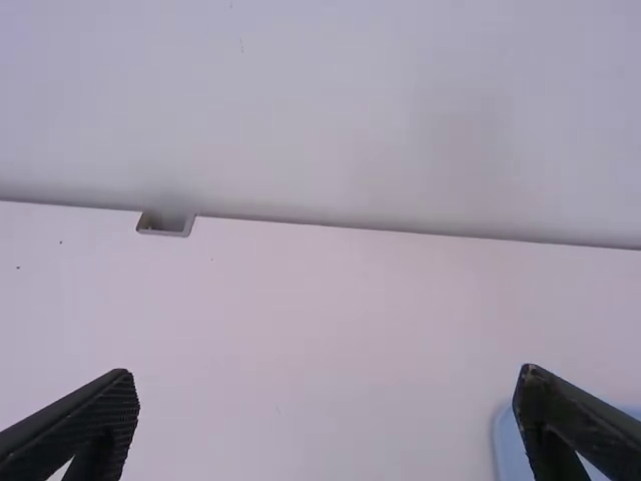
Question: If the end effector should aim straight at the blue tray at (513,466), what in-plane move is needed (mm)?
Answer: 155 millimetres to the right and 229 millimetres down.

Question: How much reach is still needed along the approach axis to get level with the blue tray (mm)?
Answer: Still 138 millimetres.

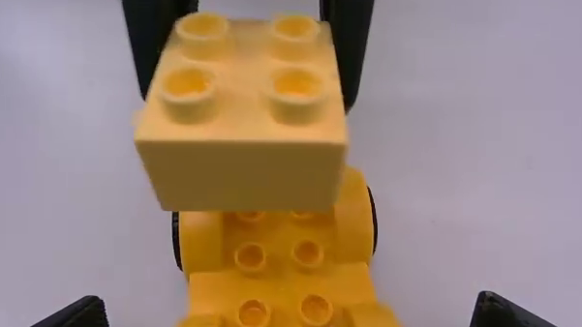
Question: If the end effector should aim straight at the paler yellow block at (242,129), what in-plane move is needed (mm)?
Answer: 7 millimetres to the left and 54 millimetres up.

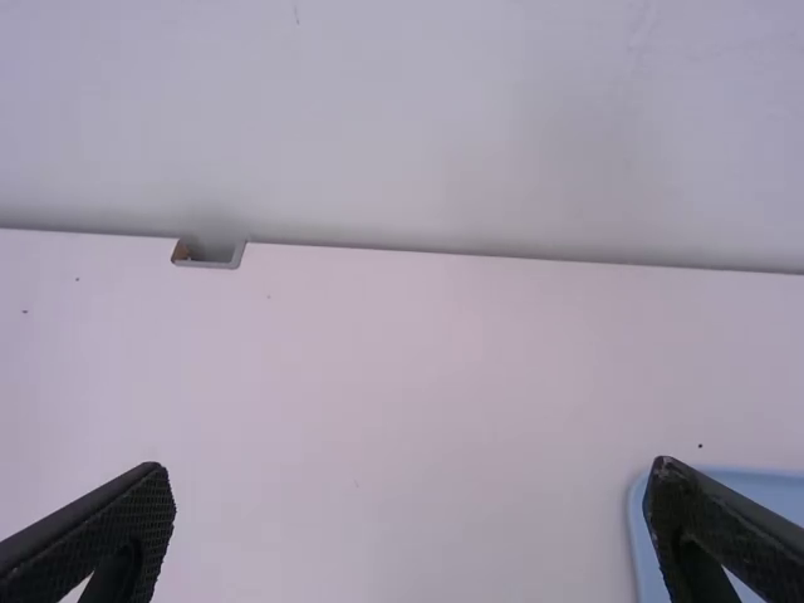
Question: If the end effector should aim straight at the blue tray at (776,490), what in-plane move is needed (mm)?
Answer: 255 millimetres to the right and 187 millimetres down.

